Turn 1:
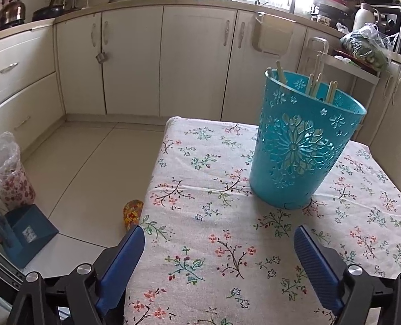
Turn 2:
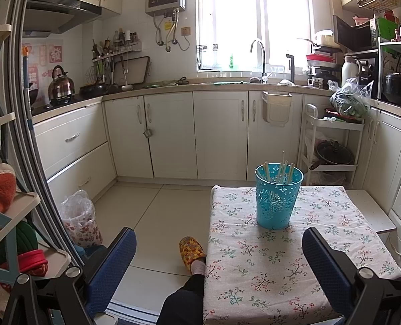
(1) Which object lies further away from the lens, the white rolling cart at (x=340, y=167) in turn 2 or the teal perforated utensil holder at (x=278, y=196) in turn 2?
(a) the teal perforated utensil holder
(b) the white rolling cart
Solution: (b)
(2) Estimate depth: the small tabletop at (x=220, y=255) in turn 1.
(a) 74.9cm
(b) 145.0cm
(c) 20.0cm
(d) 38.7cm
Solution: (c)
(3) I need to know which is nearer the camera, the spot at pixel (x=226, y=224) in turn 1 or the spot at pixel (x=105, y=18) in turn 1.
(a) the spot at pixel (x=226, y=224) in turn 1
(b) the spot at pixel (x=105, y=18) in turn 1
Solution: (a)
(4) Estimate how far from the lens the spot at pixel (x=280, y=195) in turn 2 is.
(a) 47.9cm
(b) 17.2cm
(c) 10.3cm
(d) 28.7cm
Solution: (a)
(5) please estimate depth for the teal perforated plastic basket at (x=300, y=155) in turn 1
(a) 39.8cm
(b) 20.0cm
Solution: (b)
